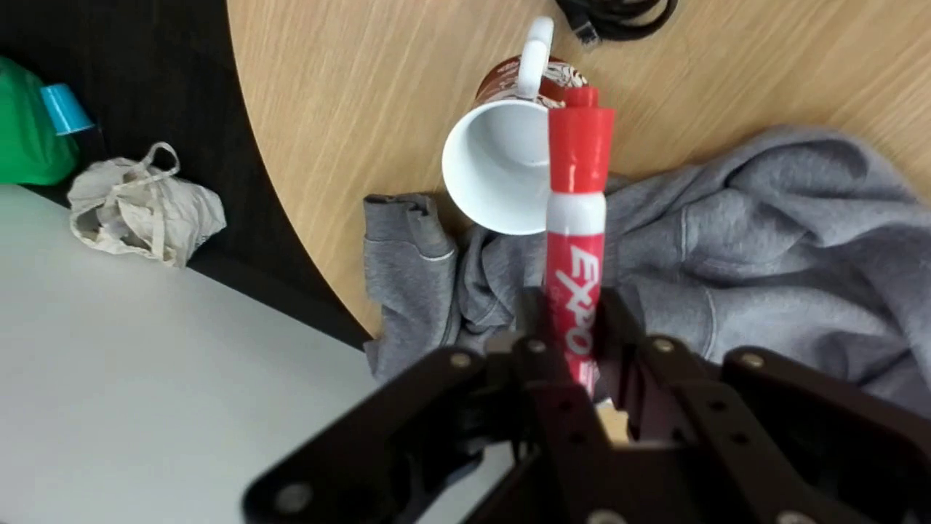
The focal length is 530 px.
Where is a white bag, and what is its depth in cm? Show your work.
Location: (148, 207)
Opposite edges: (100, 250), (177, 177)
Size in pixels = √((177 − 100)² + (250 − 177)²) = 106 px
True size ≈ 30.1 cm
Distance = focal length × true size ÷ size in pixels = 530 × 30.1 ÷ 106 = 150.5 cm
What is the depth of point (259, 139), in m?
0.467
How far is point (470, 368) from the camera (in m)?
0.117
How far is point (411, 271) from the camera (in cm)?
49.7
